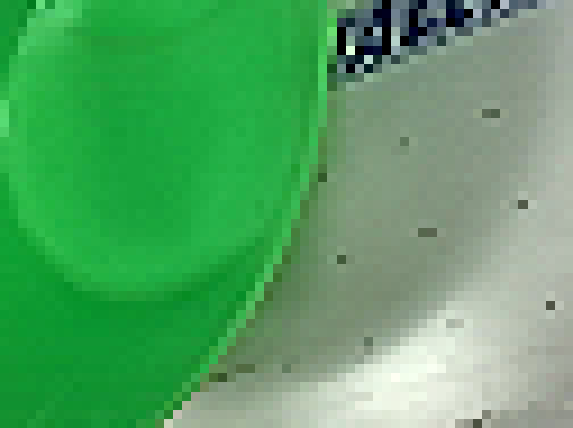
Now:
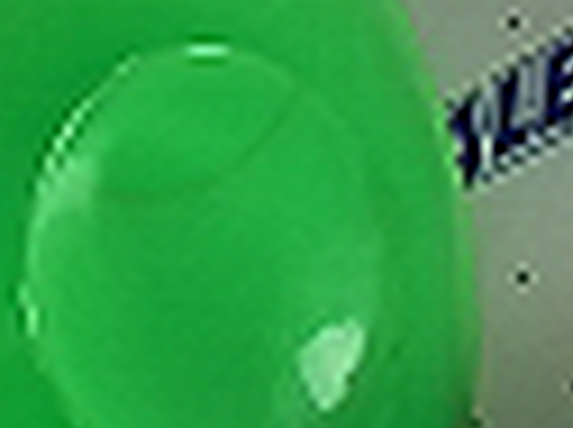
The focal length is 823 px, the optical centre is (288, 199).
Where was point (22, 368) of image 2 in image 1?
out of view
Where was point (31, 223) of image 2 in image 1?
[17, 49]
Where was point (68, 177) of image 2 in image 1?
[54, 18]
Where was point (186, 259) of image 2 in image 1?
[142, 100]
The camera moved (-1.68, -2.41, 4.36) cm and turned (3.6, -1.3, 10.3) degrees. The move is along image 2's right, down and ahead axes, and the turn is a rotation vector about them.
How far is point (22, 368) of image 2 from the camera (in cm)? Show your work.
Same point in image 1: out of view, so can't triangulate
Depth by eye ≈ 25.5 cm
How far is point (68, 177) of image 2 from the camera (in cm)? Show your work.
Same point in image 1: (54, 18)
Lens distortion: small
Without the rotation = (54, 18) rotated by (-3.6, 1.3, -10.3) degrees = (53, 114)
Shift in y = 114 - 177 = -63 px
Pixels from centre = 114 - 199 = -85 px
Depth = (focal length · move down - pixels from centre · move ahead) / shift = (823 · (-2.41) - (-85) · 4.36) / (-63) = (-1983.43 - (-370.6)) / (-63) = -1612.83 / (-63) = 25.6 cm
